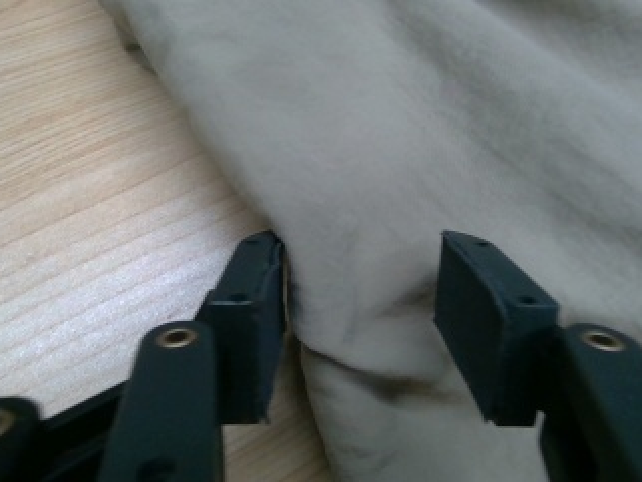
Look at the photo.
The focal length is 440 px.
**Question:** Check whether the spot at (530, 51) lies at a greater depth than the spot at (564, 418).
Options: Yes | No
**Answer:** Yes

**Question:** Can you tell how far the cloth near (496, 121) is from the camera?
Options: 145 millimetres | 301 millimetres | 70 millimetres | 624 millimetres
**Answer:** 145 millimetres

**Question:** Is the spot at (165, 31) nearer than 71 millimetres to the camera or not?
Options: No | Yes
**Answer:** No

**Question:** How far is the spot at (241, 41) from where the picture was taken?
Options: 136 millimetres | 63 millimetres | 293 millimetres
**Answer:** 136 millimetres

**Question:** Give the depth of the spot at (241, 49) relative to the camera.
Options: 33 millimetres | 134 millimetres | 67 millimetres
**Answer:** 134 millimetres

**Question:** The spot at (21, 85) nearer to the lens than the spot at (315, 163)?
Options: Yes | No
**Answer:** No

